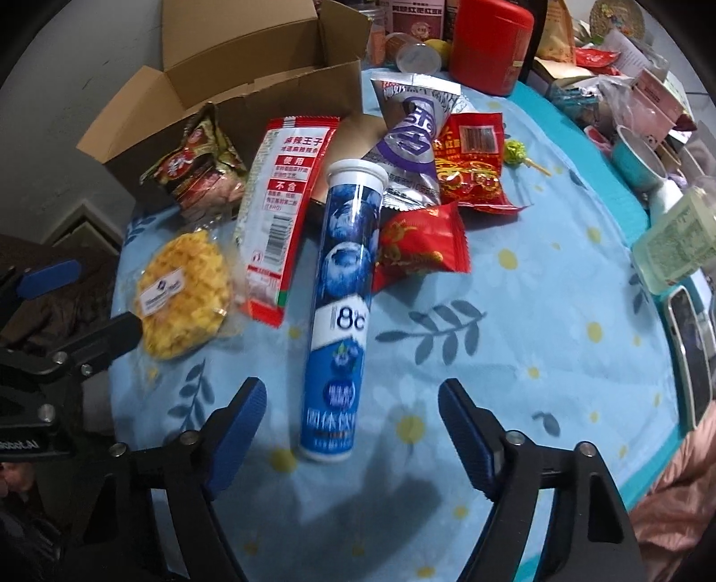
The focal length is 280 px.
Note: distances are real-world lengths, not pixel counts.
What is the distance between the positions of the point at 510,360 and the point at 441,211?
9.6 cm

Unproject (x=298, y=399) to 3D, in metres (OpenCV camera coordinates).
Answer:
(-0.030, 0.052, 0.144)

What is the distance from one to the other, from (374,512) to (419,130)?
0.693 ft

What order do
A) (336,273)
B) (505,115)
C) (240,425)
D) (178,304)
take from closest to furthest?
(240,425)
(336,273)
(178,304)
(505,115)

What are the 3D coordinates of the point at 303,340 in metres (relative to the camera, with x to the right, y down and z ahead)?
(-0.029, 0.021, 0.158)

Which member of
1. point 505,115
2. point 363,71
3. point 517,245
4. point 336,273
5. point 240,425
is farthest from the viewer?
point 363,71

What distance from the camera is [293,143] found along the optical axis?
0.148 metres

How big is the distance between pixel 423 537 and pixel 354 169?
0.649 feet

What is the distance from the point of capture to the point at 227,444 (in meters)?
0.071

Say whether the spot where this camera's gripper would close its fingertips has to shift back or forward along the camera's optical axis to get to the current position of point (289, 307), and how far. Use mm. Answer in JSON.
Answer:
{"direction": "forward", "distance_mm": 37}

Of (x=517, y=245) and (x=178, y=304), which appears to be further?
(x=517, y=245)

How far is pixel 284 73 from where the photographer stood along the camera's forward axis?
0.941 ft

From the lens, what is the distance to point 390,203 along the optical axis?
0.148m

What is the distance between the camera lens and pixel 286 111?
0.167 m

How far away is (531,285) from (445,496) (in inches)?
5.64

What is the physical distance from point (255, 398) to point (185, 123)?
0.194 meters

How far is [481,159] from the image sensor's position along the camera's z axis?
0.574 ft

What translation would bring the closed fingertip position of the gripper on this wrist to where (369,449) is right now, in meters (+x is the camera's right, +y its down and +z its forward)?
(0.008, 0.040, 0.003)

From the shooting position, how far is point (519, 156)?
0.186m

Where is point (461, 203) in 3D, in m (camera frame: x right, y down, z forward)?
(0.070, -0.065, 0.160)

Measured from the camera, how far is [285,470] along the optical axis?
0.129 meters

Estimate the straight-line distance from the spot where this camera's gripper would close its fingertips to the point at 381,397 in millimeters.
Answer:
24

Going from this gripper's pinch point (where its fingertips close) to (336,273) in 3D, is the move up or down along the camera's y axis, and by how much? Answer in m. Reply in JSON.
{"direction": "up", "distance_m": 0.050}

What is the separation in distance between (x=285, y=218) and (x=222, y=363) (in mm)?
96

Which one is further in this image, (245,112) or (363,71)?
(363,71)

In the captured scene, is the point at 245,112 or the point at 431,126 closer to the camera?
the point at 431,126

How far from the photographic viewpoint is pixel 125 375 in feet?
0.502
